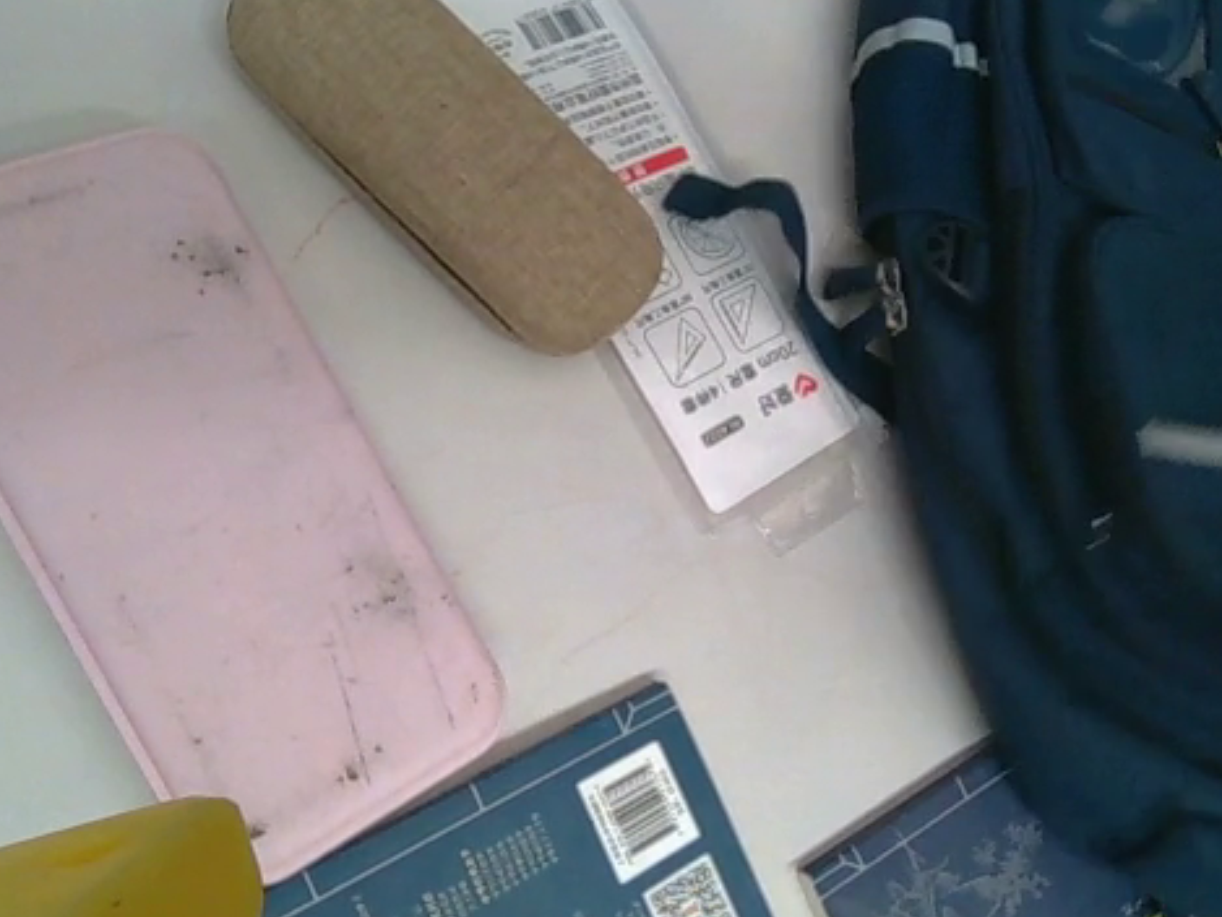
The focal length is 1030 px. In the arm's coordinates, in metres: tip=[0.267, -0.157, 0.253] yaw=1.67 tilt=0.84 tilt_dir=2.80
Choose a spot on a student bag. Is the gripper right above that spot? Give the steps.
Student bag: pixel (1199, 363)
Where the gripper would land: (417, 802)
Gap right in the image ≈ 0.251 m
Gap up in the image ≈ 0.145 m
Image right, in the arm's axes = (cos(yaw), sin(yaw)) = (cos(1.67), sin(1.67)) = (-0.099, 0.995)
Image up, in the arm's axes = (-sin(yaw), cos(yaw)) = (-0.995, -0.099)
Move = gap right · image right + gap up · image up = 0.251 · (-0.099, 0.995) + 0.145 · (-0.995, -0.099) = (-0.169, 0.235) m
New position = tip + move = (0.267, -0.157) + (-0.169, 0.235) = (0.098, 0.078) m
Length of the move = √((-0.169)² + 0.235²) = 0.289 m
Lined up (within 0.02 m)? 0.289 ≥ 0.02, so no
